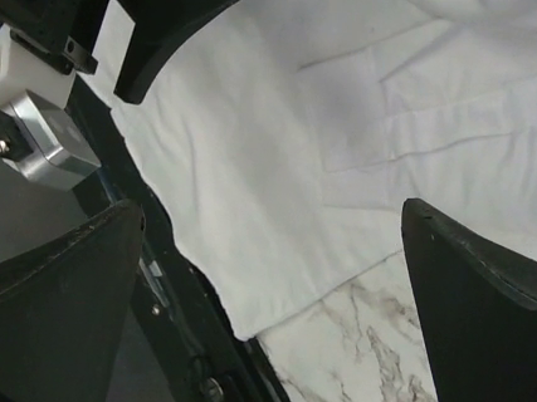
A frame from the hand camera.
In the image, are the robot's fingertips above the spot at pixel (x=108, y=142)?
No
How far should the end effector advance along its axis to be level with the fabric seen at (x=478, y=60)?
12.3 cm
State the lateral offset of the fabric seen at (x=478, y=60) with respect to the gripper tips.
Right: 10.8 cm
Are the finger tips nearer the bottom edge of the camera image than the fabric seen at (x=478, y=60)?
Yes
